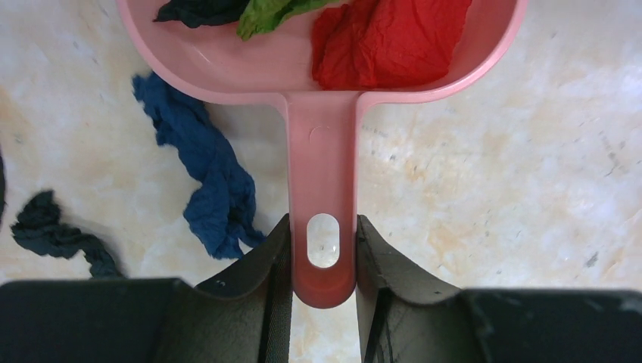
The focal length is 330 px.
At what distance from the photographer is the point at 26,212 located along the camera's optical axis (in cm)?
19.0

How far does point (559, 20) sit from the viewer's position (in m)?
0.175

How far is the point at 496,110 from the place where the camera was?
0.186m

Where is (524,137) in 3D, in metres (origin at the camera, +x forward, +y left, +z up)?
(0.190, -0.116, 0.026)

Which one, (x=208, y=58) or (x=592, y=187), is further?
(x=592, y=187)

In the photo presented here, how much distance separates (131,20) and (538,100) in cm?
20.2

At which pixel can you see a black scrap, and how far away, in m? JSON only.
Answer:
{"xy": [57, 235], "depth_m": 0.188}

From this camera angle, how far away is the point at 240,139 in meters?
0.190

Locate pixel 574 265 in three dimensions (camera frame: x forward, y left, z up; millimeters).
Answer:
(209, -161, -55)

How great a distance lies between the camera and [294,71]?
14.5cm

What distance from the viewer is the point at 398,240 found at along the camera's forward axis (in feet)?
0.672

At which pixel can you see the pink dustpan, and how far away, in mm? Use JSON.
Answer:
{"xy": [321, 151], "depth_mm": 125}

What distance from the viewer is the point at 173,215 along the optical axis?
200 mm

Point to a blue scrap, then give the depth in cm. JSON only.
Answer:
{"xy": [204, 174], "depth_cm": 17.4}

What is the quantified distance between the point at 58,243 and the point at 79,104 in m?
0.082

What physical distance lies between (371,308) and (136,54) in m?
0.183

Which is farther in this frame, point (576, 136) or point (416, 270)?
point (576, 136)

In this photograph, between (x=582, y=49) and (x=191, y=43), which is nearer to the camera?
(x=191, y=43)

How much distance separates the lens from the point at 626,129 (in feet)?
0.620

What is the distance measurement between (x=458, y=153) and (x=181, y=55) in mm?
153
